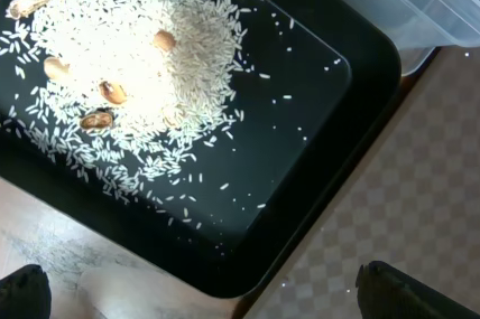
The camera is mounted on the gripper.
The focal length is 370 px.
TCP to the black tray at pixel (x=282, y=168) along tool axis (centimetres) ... 15.4
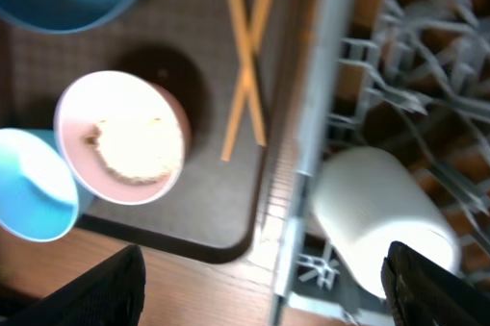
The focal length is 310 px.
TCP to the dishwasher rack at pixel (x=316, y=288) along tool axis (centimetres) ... 11.5
